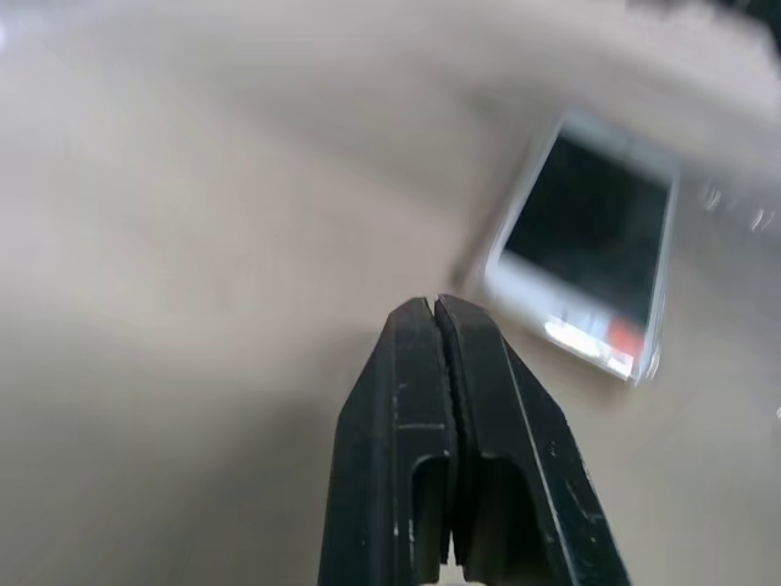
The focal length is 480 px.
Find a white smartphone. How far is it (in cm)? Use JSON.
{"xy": [576, 265], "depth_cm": 14.4}
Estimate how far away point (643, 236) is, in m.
0.165
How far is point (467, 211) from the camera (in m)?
0.150
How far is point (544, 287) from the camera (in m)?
0.134
